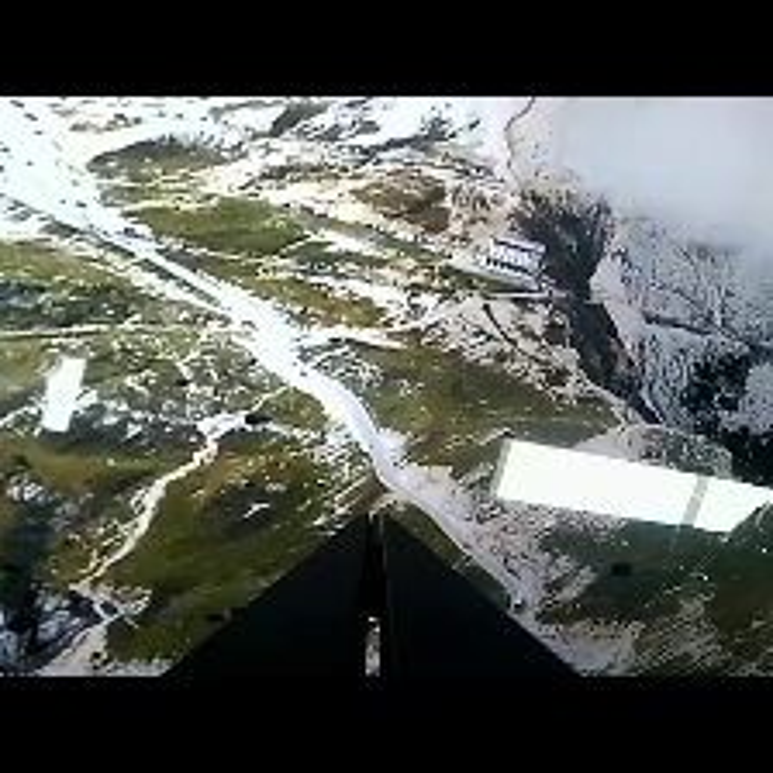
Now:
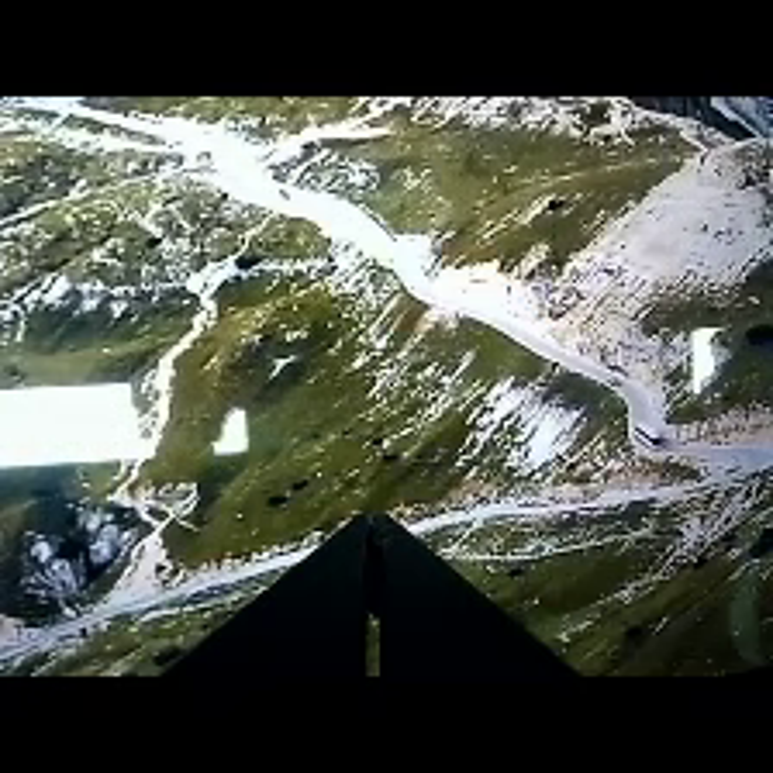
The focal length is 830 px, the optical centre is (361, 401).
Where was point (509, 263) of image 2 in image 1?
[459, 472]
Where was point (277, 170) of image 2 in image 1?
[303, 352]
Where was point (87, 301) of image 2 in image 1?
[108, 417]
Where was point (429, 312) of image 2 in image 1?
[387, 495]
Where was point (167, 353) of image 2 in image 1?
[163, 477]
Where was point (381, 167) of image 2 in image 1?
[386, 372]
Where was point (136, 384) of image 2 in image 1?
[127, 496]
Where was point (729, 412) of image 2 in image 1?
[581, 621]
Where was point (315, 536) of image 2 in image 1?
hidden
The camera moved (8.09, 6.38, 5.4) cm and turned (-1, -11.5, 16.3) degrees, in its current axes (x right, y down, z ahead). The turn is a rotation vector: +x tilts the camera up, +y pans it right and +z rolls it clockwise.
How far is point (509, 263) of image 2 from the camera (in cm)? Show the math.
Match in image 1: (459, 472)
Lens distortion: small
Without the rotation = (459, 472) rotated by (1, 11.5, -16.3) degrees = (647, 405)
Parallax in y = 405 - 263 = 142 px
Pixels from centre = 405 - 401 = 4 px
Depth = (focal length * move down - pixels from centre * move ahead) / parallax = (830 * 6.38 - 4 * 5.4) / 142 = (5295.4 - 21.6) / 142 = 5273.8 / 142 = 37.1 cm
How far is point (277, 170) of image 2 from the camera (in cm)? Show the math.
Match in image 1: (303, 352)
Lens distortion: small
Without the rotation = (303, 352) rotated by (1, 11.5, -16.3) degrees = (454, 332)
Parallax in x = 454 - 277 = 177 px
Pixels from centre = 454 - 361 = 93 px
Depth = (focal length * move right - pixels from centre * move ahead) / parallax = (830 * 8.09 - 93 * 5.4) / 177 = (6714.7 - 502.2) / 177 = 6212.5 / 177 = 35.1 cm
